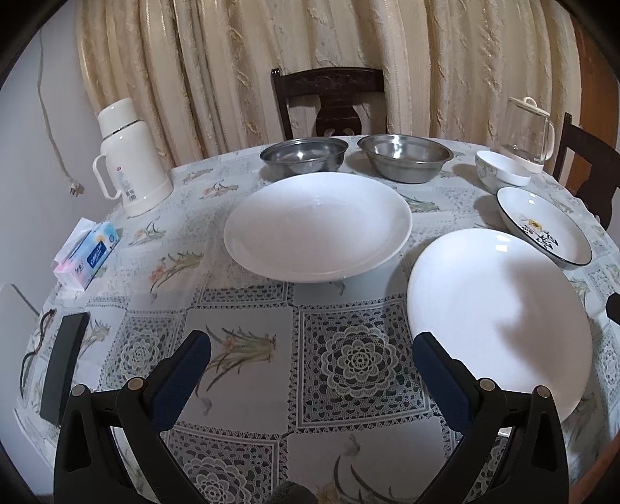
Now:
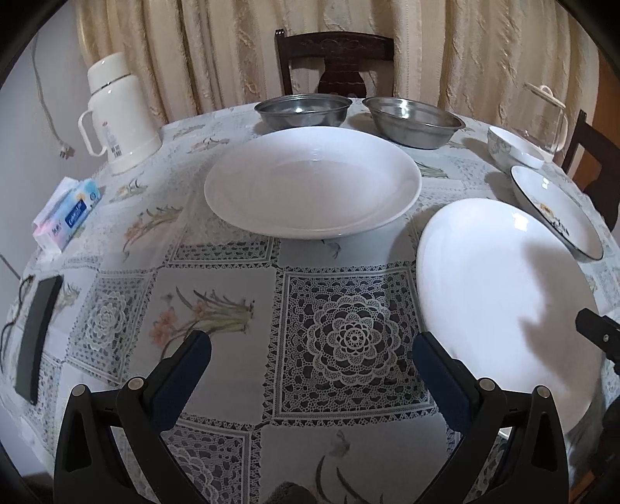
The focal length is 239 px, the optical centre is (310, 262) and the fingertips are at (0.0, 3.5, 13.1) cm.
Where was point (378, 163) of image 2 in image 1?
[373, 206]
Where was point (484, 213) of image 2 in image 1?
[469, 241]
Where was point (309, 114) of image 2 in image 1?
[310, 163]
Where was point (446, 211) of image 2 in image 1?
[435, 245]
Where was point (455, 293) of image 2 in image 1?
[443, 316]
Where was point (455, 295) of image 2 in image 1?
[443, 318]
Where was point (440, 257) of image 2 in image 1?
[430, 285]
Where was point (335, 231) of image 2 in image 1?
[340, 273]
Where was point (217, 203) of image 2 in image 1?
[236, 251]
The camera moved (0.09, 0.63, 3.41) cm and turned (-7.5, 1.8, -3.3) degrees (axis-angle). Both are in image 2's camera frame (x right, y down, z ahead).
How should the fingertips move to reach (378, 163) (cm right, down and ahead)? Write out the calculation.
Match in image 1: (373, 206)
Lens distortion: too large to triangulate
Depth by eye ≈ 23.7 cm
Right of the camera ≈ 7.4 cm
Down from the camera ≈ -10.8 cm
Offset = (right, down, depth) - fingertips = (7.4, -10.8, 23.7) - (0.0, 3.5, 13.1) = (7.4, -14.3, 10.6) cm
Between the fingers? no
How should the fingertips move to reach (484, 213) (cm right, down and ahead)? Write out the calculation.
Match in image 1: (469, 241)
Lens distortion: too large to triangulate
Depth by eye ≈ 16.2 cm
Right of the camera ≈ 14.9 cm
Down from the camera ≈ -4.3 cm
Offset = (right, down, depth) - fingertips = (14.9, -4.3, 16.2) - (0.0, 3.5, 13.1) = (14.9, -7.8, 3.1) cm
Between the fingers? no
